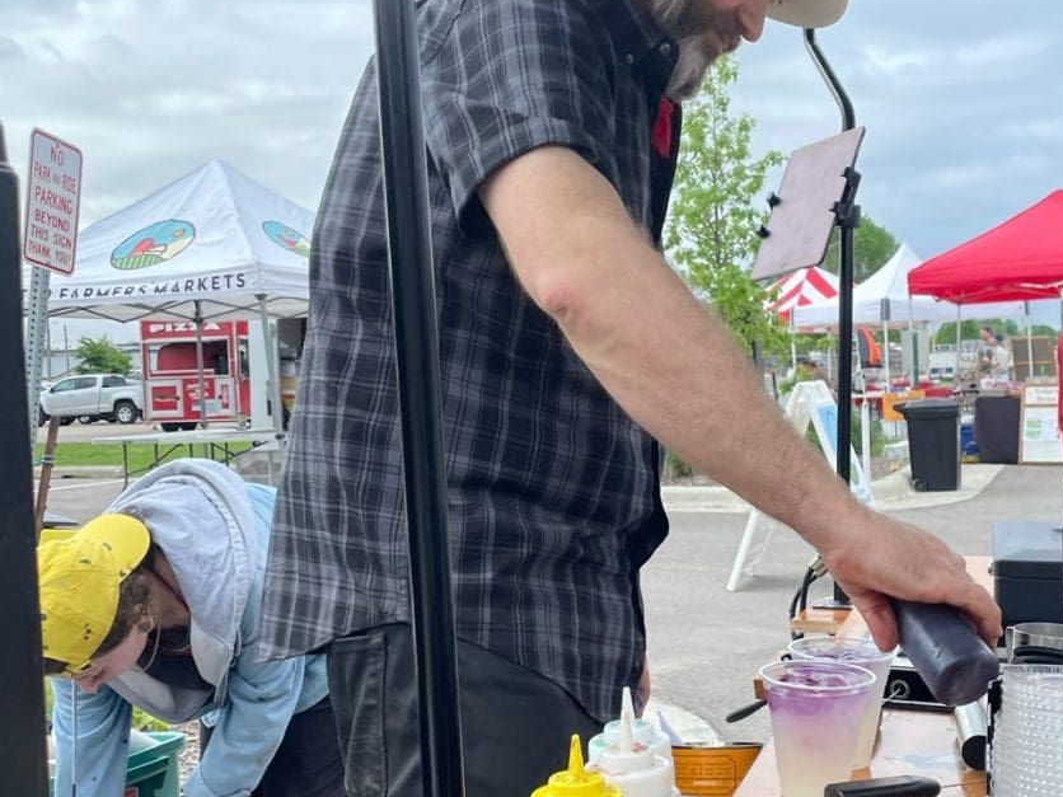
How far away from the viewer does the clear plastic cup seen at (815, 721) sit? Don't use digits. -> One hundred sixty-seven centimetres
